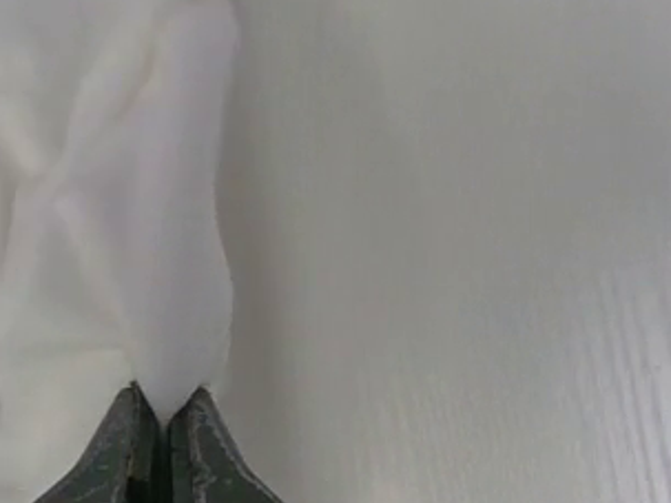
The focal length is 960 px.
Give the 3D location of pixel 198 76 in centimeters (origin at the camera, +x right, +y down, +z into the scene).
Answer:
(-4.1, -5.1, 28.0)

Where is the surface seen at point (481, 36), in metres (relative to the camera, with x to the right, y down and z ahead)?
(0.040, -0.061, 0.284)

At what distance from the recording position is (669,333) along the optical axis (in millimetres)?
272

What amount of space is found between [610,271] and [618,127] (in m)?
0.040

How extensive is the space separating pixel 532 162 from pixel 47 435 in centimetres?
15.9

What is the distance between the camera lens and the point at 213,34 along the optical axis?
0.285 m

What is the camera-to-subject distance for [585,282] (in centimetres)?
27.6

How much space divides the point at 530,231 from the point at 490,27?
0.059 metres

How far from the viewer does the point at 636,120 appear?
0.911 ft

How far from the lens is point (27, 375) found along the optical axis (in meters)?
0.269

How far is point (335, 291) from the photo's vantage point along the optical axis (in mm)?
283

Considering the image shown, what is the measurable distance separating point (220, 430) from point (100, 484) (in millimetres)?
25

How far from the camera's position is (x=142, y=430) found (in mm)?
119

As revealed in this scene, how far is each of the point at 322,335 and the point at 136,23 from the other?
109mm

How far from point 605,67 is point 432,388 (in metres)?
0.101

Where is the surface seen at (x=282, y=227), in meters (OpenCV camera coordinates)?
(-0.017, -0.007, 0.286)

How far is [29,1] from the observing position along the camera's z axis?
290 millimetres

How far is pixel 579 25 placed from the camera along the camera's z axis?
28.1 cm
